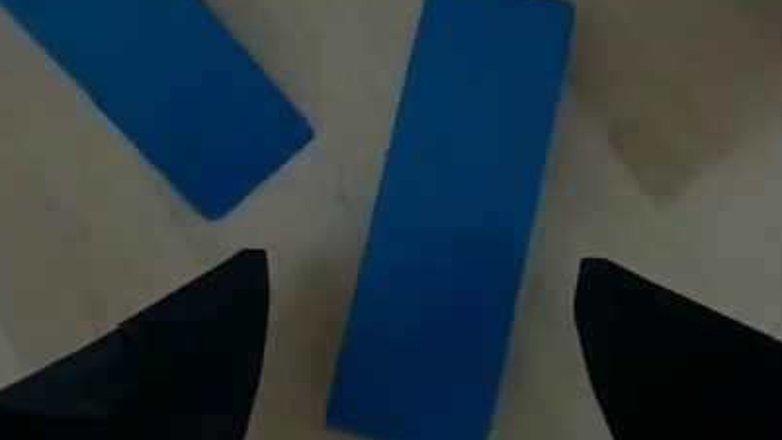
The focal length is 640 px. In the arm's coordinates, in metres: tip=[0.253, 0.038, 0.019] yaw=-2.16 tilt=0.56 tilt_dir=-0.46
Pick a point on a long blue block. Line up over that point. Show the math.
Long blue block: at (454, 212)
Spot straight below the gripper: (423, 282)
Gap right in the picture ≈ 0.006 m
Gap up in the picture ≈ 0.013 m
Picture right, in the arm's axes = (cos(yaw), sin(yaw)) = (cos(-2.16), sin(-2.16)) = (-0.556, -0.831)
Picture up, in the arm's axes = (-sin(yaw), cos(yaw)) = (0.831, -0.556)
Move = gap right * picture right + gap up * picture up = 0.006 * (-0.556, -0.831) + 0.013 * (0.831, -0.556) = (0.007, -0.012) m
New position = tip + move = (0.253, 0.038) + (0.007, -0.012) = (0.260, 0.026) m
Distance to move = sqrt(0.007^2 + (-0.012)^2) = 0.014 m
Lined up already (within 0.02 m)? 0.014 < 0.02, so yes
